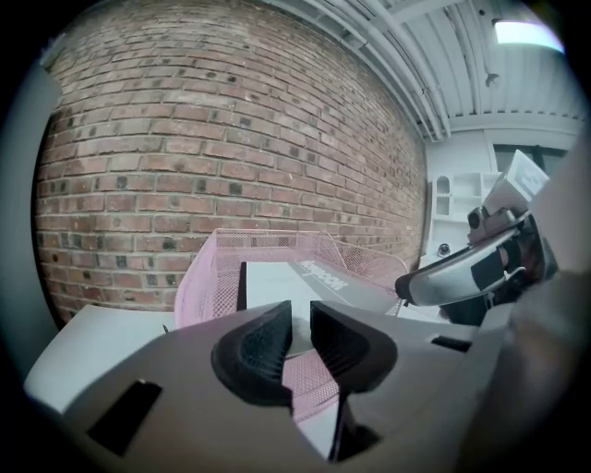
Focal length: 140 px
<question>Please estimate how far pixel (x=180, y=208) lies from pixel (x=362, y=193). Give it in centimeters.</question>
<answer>about 80.8 cm</answer>
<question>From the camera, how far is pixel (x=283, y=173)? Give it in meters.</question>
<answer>about 0.468 m</answer>
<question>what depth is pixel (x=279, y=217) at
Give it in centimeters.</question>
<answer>about 48.7 cm</answer>
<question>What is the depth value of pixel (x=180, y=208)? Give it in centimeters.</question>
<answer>about 32.3 cm</answer>
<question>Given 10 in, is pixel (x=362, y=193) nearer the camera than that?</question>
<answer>no</answer>
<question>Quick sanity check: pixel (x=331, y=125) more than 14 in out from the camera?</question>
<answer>yes</answer>
